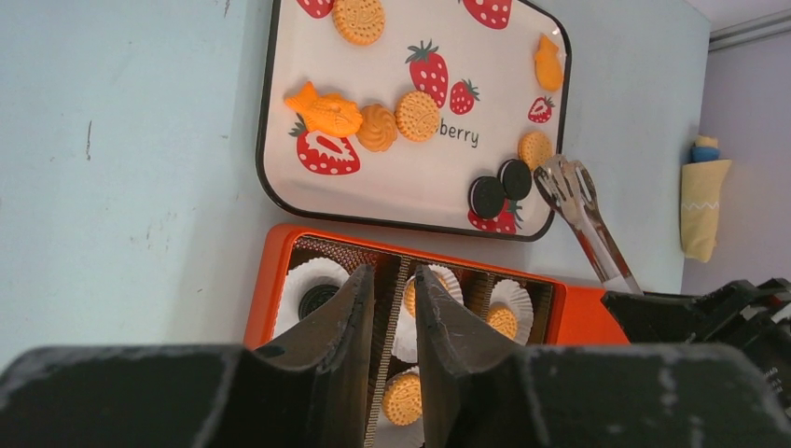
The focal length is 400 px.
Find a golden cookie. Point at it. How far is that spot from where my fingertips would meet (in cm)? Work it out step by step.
Where the fingertips would meet: at (393, 273), depth ≈ 14.9 cm
Golden cookie: at (534, 149), depth ≈ 46.5 cm
Ahead = object depth - fingertip depth = 46.5 - 14.9 = 31.6 cm
Right of the fingertips ≈ 16.1 cm
Down from the fingertips ≈ -10.6 cm
Distance = √(ahead² + right² + down²) = √(31.6² + 16.1² + (-10.6)²) = 37.0 cm
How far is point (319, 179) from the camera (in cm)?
34.0
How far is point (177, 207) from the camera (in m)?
0.289
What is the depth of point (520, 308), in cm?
46.3
